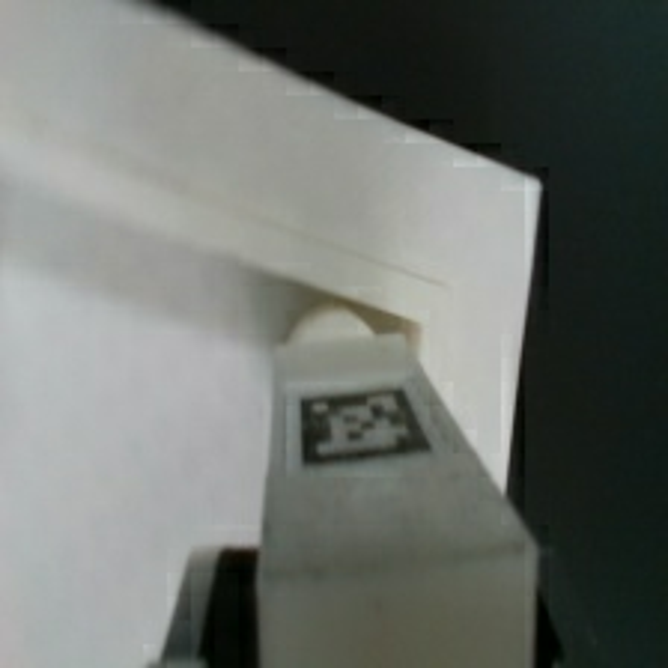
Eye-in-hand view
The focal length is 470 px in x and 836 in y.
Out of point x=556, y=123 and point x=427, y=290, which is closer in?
Point x=427, y=290

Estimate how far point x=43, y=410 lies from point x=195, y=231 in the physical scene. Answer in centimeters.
6.5 cm

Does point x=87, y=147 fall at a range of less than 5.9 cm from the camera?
No

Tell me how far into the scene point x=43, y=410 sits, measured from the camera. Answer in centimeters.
14.1 cm

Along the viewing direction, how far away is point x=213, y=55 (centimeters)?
11.5 cm

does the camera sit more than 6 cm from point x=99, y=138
Yes

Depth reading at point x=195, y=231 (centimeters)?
11.6 cm

